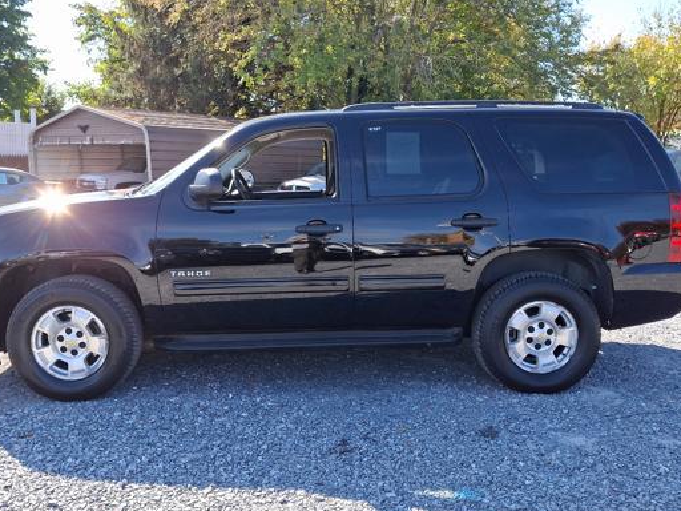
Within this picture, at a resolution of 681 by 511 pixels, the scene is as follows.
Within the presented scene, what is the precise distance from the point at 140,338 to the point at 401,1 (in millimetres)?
14780

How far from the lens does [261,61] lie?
16.6m

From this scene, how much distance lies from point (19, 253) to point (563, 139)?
3.71 metres

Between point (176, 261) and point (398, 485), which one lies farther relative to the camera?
point (176, 261)

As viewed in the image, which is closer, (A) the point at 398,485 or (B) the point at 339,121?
(A) the point at 398,485

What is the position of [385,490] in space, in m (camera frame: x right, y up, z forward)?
(0.22, -1.14, 3.37)

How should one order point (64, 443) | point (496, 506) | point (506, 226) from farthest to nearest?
point (506, 226), point (64, 443), point (496, 506)

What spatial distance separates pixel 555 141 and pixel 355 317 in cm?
183

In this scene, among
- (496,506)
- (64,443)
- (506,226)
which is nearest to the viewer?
(496,506)

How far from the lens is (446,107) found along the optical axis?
4.85m

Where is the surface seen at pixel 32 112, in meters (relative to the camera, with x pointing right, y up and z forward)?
(-12.21, 5.67, 27.04)

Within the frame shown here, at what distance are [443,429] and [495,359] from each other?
747mm

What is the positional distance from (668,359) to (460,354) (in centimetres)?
160

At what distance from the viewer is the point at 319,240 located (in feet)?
14.7

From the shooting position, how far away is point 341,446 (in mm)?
3855

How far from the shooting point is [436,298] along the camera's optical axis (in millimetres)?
4636

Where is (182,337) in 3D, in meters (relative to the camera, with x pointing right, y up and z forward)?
(-1.04, -0.54, 4.54)

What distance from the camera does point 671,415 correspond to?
433 cm

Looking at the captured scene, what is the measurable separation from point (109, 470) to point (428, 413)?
1916 millimetres

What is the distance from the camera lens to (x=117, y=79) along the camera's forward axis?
1010 inches

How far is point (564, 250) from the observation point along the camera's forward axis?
4.79m

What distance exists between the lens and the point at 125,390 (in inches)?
185

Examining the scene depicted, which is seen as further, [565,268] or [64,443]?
[565,268]
